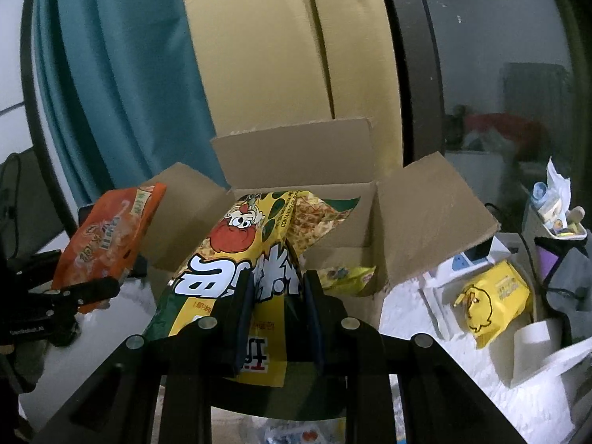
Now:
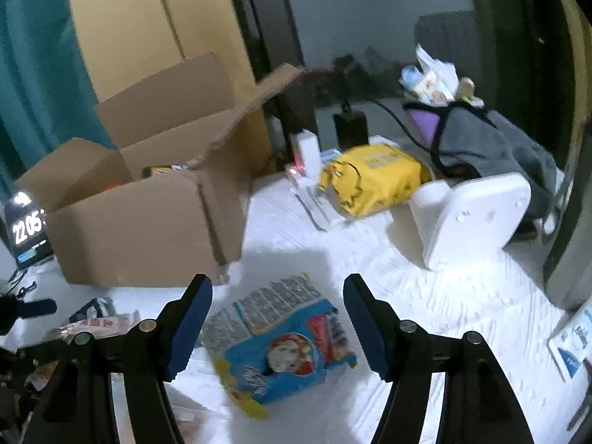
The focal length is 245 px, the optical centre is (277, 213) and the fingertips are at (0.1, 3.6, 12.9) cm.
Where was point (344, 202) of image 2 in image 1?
[473, 327]
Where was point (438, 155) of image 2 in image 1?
[546, 291]
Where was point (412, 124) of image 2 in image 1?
[536, 256]
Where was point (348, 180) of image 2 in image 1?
[482, 309]
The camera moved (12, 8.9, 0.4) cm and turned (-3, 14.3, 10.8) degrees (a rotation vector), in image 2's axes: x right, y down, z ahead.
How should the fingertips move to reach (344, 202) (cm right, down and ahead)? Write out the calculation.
Same point in image 1: (473, 327)
Lens distortion: too large to triangulate
Depth by eye: about 24.2 cm
Right of the camera: about 6.8 cm
Down from the camera: about -1.1 cm
From the fingertips = (right, down, depth) - fingertips = (6.8, -1.1, 24.2) - (0.1, 3.6, 12.9) = (6.7, -4.7, 11.3) cm
Between the fingers? no
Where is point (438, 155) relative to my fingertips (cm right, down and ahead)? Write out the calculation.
Same point in image 1: (546, 291)
Lens distortion: too large to triangulate
Depth by eye: about 22.0 cm
Right of the camera: about 17.7 cm
Down from the camera: about -6.3 cm
From the fingertips = (right, down, depth) - fingertips = (17.7, -6.3, 22.0) - (0.1, 3.6, 12.9) = (17.6, -9.9, 9.1) cm
Between the fingers? no
